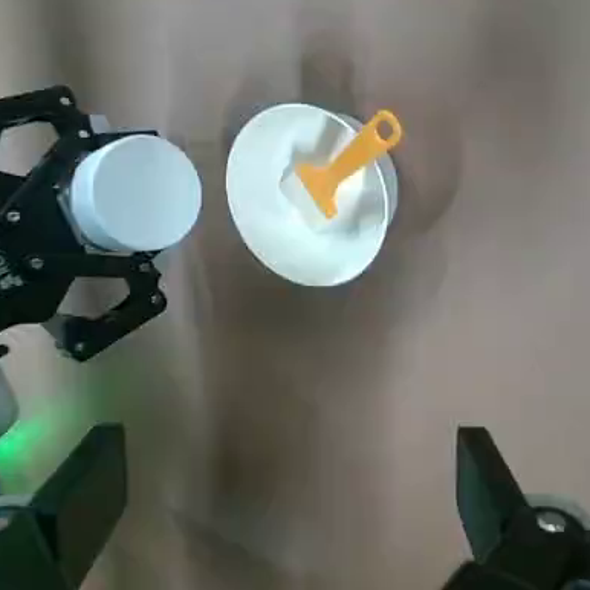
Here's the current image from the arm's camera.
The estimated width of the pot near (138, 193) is 5.9 cm.
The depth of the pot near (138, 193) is 26.8 cm.
